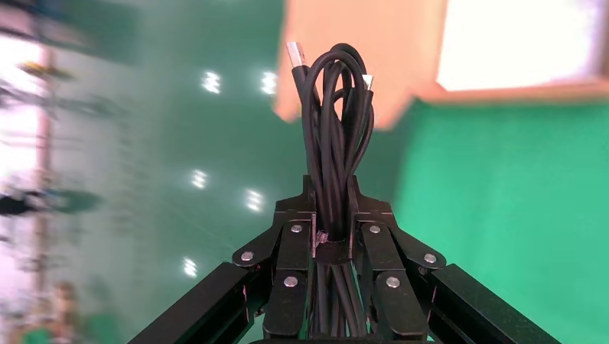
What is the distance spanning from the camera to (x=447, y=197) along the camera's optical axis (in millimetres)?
388

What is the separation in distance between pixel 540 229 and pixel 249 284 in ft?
1.108

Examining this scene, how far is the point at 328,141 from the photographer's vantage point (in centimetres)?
14.3

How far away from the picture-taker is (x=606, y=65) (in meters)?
0.290

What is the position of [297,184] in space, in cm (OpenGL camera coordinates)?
(-1.2, -2.1, -55.2)

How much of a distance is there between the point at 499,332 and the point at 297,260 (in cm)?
5.7

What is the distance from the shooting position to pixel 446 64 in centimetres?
38.7

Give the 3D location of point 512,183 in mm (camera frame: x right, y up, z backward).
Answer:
(217, -12, -341)

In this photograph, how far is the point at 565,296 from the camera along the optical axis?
0.309m

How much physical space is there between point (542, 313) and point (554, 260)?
5.6cm

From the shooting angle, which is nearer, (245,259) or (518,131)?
(245,259)

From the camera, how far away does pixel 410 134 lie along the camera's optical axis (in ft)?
1.376

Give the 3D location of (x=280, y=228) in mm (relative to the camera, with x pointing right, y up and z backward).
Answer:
(-9, -21, -126)

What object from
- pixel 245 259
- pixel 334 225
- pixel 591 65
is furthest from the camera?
pixel 591 65

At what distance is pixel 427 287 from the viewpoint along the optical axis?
10.1cm

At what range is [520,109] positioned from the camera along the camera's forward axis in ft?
1.105

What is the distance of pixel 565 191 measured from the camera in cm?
31.0

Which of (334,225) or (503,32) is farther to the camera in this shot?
(503,32)

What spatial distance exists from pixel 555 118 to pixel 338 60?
0.936ft

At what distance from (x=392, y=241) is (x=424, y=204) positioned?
0.317 m

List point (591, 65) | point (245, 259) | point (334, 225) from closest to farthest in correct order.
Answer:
point (245, 259) → point (334, 225) → point (591, 65)

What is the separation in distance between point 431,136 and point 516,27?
0.138m

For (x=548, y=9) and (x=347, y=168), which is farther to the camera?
(x=548, y=9)
